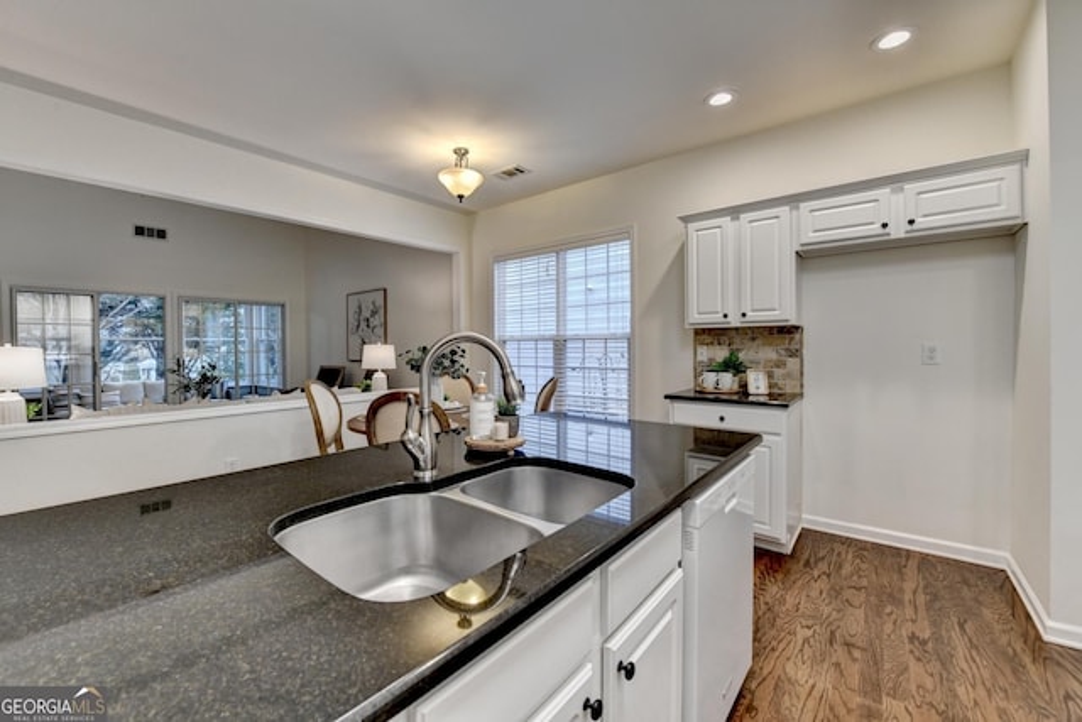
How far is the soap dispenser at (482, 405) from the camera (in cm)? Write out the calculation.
Endpoints: (484, 371), (480, 439)
Physical size ≈ 22.7 cm
Apparent size = sqrt((484 - 480)^2 + (439 - 371)^2) = 68 px
Focal length ≈ 480 px
Depth = focal length * physical size / apparent size = 480 * 22.7 / 68 = 160.2 cm
